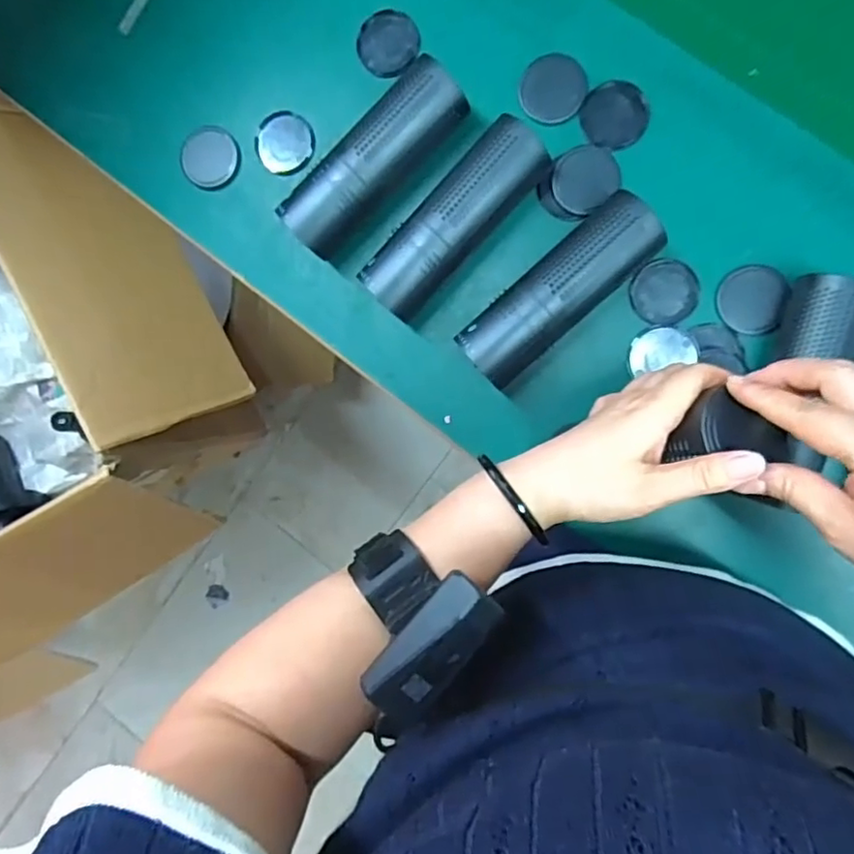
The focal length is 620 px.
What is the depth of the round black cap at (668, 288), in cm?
47.6
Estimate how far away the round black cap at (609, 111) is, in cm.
47.7
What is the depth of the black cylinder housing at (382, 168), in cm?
48.3
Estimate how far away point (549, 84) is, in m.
0.48
